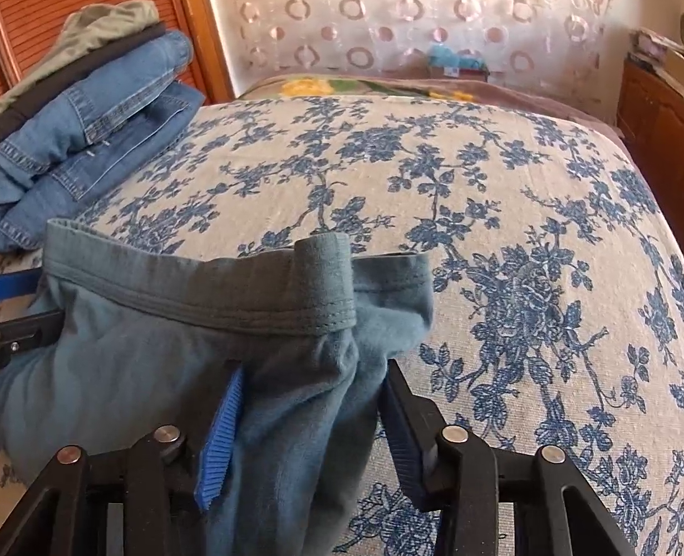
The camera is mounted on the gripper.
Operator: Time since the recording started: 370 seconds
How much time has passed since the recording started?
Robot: 370 seconds
Operator: Distance of the surface at 424,325 from the lens?
Robot: 0.131 meters
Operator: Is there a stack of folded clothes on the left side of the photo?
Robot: Yes, there is a stack of folded clothes on the left.
Operator: At what distance from the camera does the pants at 151,358 appear?
Robot: 0.125 meters
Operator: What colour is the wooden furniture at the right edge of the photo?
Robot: The wooden furniture is brown.
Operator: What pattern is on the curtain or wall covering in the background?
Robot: Circles and rings
